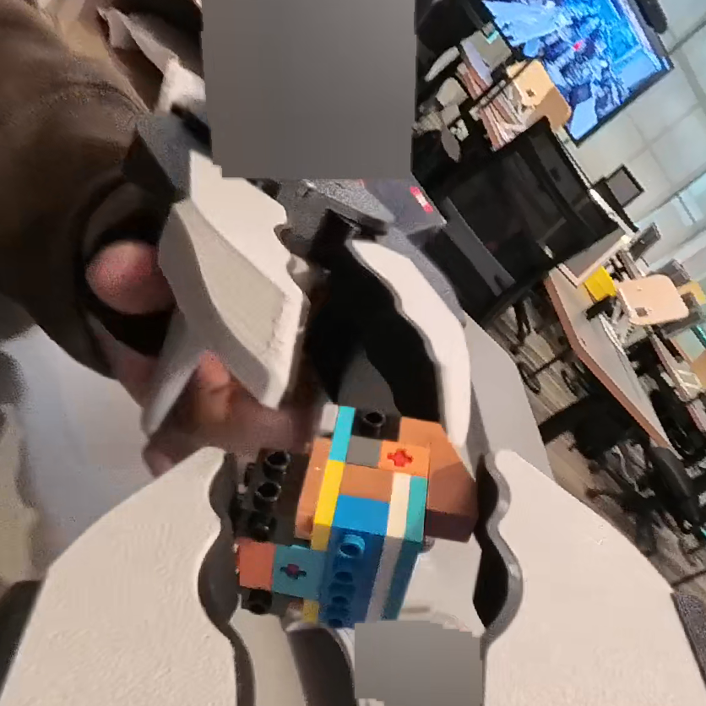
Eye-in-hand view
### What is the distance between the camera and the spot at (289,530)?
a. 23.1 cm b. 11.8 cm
b.

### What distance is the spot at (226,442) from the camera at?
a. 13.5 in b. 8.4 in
b.

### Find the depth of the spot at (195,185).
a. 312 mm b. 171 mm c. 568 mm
b.

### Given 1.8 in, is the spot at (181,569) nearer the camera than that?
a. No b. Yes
a.

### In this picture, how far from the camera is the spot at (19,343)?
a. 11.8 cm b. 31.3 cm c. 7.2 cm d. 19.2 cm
b.

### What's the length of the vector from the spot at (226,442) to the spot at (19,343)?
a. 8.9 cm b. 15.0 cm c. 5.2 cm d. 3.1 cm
b.

